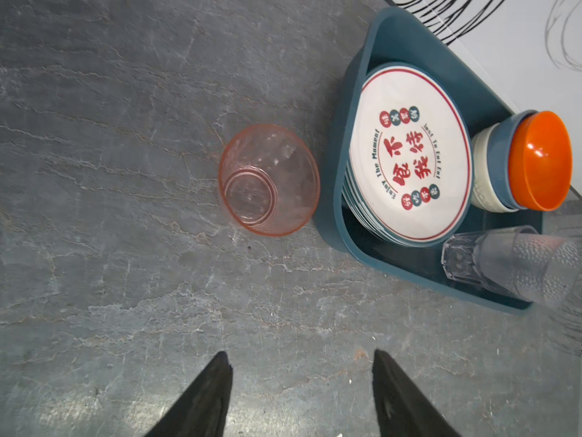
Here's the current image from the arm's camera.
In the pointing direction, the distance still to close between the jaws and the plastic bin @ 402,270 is 0.119m.
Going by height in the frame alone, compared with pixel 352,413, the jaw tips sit higher.
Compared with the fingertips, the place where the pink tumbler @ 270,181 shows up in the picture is higher.
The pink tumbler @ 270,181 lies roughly 0.181m from the fingertips.
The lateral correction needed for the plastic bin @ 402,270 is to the right.
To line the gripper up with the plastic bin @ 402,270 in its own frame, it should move 0.093m to the right and 0.049m down.
